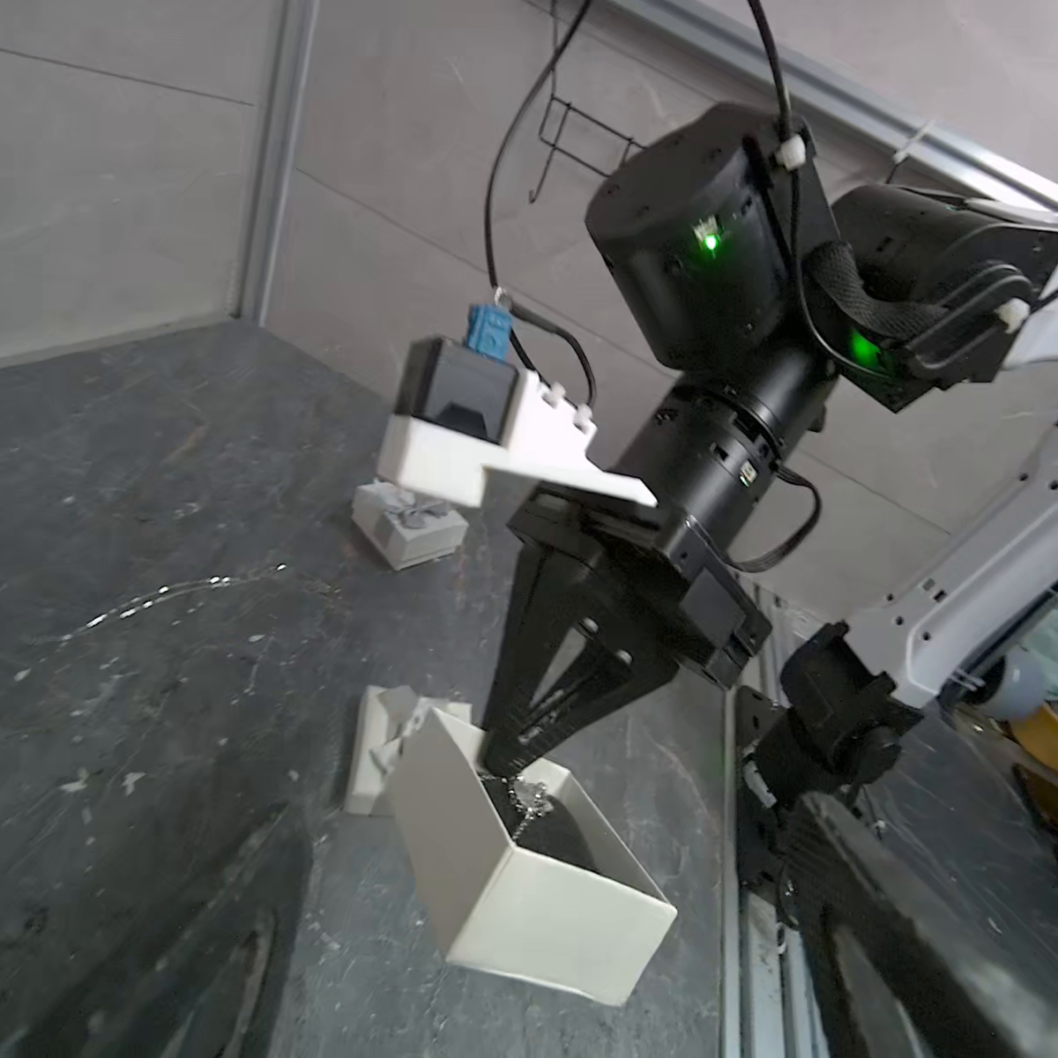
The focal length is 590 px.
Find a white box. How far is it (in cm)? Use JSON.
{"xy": [535, 920], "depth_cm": 16.0}
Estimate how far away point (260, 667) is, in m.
0.40
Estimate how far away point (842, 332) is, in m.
0.22
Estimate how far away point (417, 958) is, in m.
0.31
